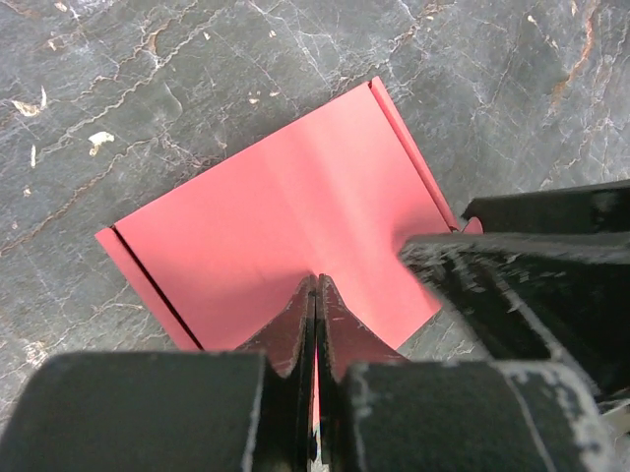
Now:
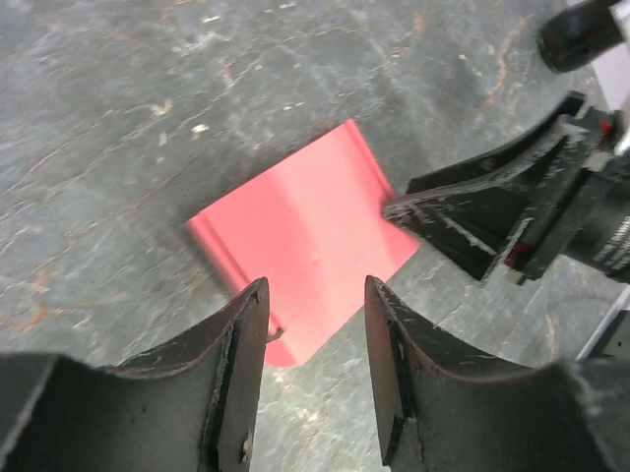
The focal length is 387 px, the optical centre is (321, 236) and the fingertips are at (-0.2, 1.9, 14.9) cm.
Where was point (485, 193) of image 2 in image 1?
[602, 269]
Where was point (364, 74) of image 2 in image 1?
[381, 45]
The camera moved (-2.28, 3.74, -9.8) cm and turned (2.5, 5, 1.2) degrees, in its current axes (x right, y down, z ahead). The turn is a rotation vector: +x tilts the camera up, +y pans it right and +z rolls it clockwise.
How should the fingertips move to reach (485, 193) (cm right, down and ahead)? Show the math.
In image 1: (602, 269)
Lens distortion: small
Corrected for the turn = (602, 269) rotated by (-2.5, -5, -1.2) degrees = (555, 278)
Disparity in y = 278 - 193 = 85 px
Pixels from centre = 278 - 236 = 42 px
Depth = (focal length × move down - pixels from centre × move ahead) / disparity = (387 × 3.74 - 42 × (-9.8)) / 85 = (1447.38 - (-411.6)) / 85 = 1858.98 / 85 = 21.9 cm
Right of the camera = (x - centre x) × depth / focal length = (485 - 321) × 21.9 / 387 = 9.3 cm
Down from the camera = (y - centre y) × depth / focal length = (193 - 236) × 21.9 / 387 = -2.4 cm
From the fingertips = (right, down, depth) - fingertips = (9.3, -2.4, 21.9) - (-0.2, 1.9, 14.9) = (9.5, -4.3, 7.0) cm
Between the fingers? no
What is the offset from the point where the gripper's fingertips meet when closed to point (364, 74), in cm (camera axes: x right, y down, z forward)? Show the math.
In image 1: (381, 45)
Lens distortion: small
Corrected for the turn = (381, 45) rotated by (-2.5, -5, -1.2) degrees = (342, 66)
Disparity in x = 342 - 364 = -22 px
Pixels from centre = 342 - 321 = 21 px
Depth = (focal length × move right - pixels from centre × move ahead) / disparity = (387 × (-2.28) - 21 × (-9.8)) / (-22) = (-882.36 - (-205.8)) / (-22) = -676.56 / (-22) = 30.8 cm
Right of the camera ≈ 3.5 cm
Down from the camera ≈ -13.0 cm
From the fingertips = (right, down, depth) - fingertips = (3.5, -13.0, 30.8) - (-0.2, 1.9, 14.9) = (3.7, -14.9, 15.9) cm
Between the fingers? no
